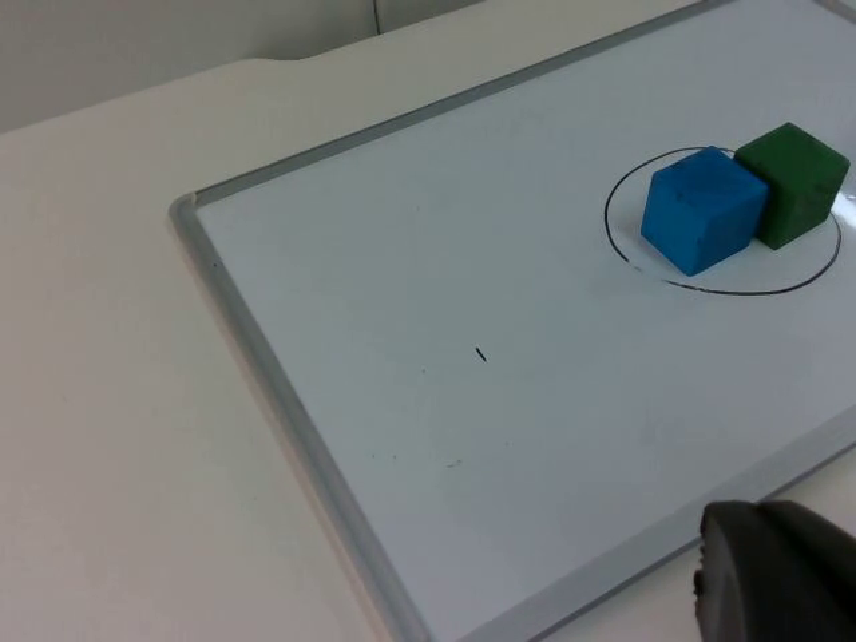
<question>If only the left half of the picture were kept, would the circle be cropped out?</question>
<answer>yes</answer>
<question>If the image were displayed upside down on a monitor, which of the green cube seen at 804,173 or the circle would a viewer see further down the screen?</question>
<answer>the green cube</answer>
